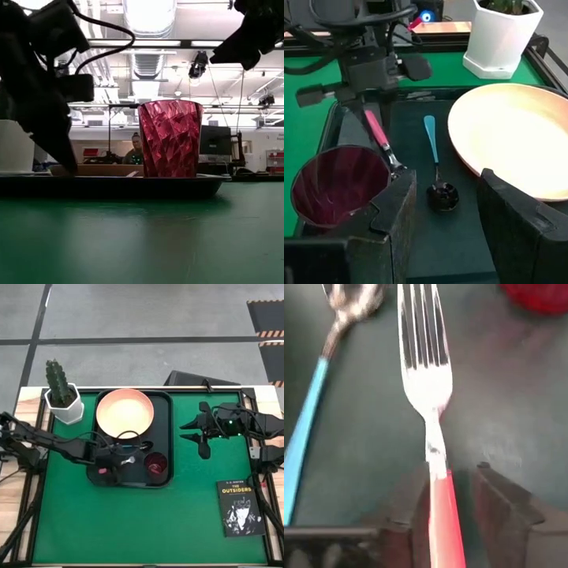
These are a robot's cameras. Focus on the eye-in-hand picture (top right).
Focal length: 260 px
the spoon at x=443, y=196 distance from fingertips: 9.3 inches.
